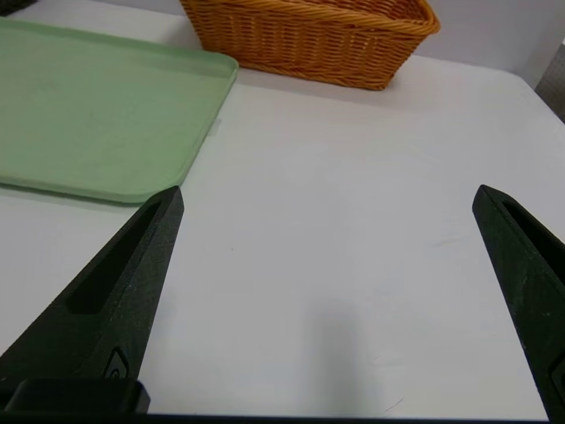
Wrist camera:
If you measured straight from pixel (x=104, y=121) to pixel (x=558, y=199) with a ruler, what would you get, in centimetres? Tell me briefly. It's about 40.6 centimetres.
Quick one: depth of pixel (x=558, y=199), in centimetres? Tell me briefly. Its depth is about 33.3 centimetres.
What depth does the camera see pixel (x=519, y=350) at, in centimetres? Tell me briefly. Somewhere near 21.2 centimetres.
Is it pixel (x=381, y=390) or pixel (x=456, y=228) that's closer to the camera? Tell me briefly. That's pixel (x=381, y=390).
